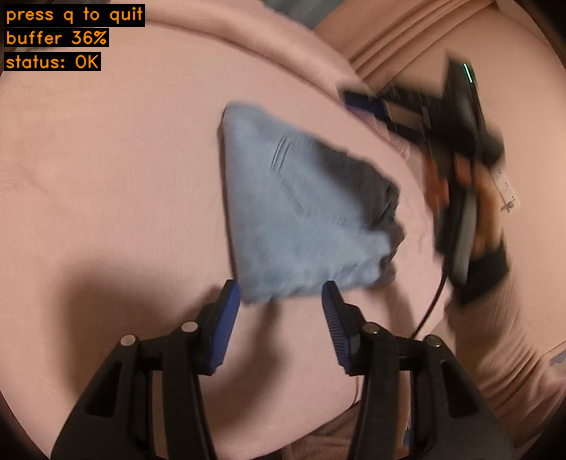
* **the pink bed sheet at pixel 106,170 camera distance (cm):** 10.7
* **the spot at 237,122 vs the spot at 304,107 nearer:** spot at 237,122
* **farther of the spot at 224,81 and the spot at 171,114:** spot at 224,81
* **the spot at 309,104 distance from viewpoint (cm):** 38.1
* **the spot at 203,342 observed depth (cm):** 6.8
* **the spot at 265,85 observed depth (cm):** 30.9
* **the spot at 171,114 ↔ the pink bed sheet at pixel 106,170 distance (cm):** 8.6
